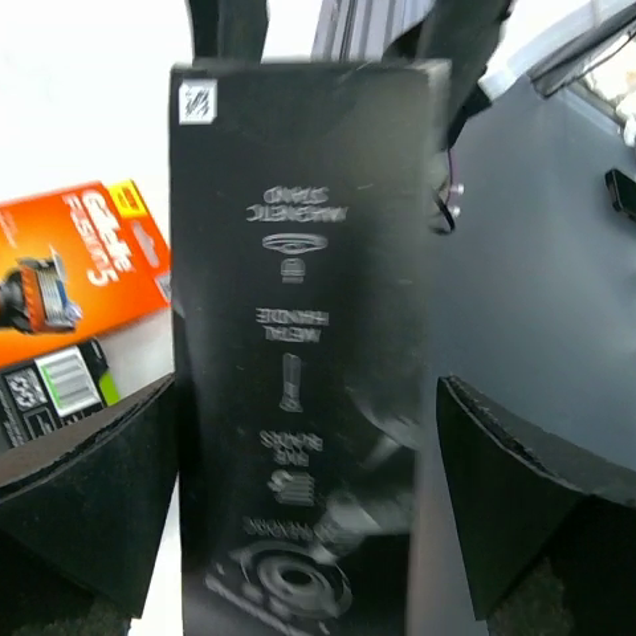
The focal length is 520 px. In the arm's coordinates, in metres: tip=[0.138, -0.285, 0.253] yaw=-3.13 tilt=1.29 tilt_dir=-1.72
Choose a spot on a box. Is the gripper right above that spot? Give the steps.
Box: pixel (301, 204)
Going straight down, the gripper lands at: (155, 458)
Error right in the image ~ -0.031 m (measured parallel to the ground, though from here the point appears right of the landing spot)
Error up in the image ~ 0.019 m
Image right, in the arm's axes = (cos(yaw), sin(yaw)) = (cos(-3.13), sin(-3.13)) = (-1.000, -0.012)
Image up, in the arm's axes = (-sin(yaw), cos(yaw)) = (0.012, -1.000)
Move = error right * image right + error up * image up = -0.031 * (-1.000, -0.012) + 0.019 * (0.012, -1.000) = (0.031, -0.019) m
Target = tip + move = (0.138, -0.285) + (0.031, -0.019) = (0.169, -0.304) m
Length of the move = sqrt(0.031**2 + (-0.019)**2) = 0.036 m
Lined up (within 0.02 m)? 0.036 >= 0.02, so no
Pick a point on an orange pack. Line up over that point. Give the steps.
Orange pack: pixel (31, 277)
Going straight down, the gripper lands at: (155, 458)
Error right in the image ~ -0.094 m
Error up in the image ~ 0.100 m
Image right, in the arm's axes = (cos(yaw), sin(yaw)) = (cos(-3.13), sin(-3.13)) = (-1.000, -0.012)
Image up, in the arm's axes = (-sin(yaw), cos(yaw)) = (0.012, -1.000)
Move = error right * image right + error up * image up = -0.094 * (-1.000, -0.012) + 0.100 * (0.012, -1.000) = (0.095, -0.099) m
Target = tip + move = (0.138, -0.285) + (0.095, -0.099) = (0.233, -0.384) m
Length of the move = sqrt(0.095**2 + (-0.099)**2) = 0.137 m
Already lined up (within 0.02 m)? 0.137 >= 0.02, so no
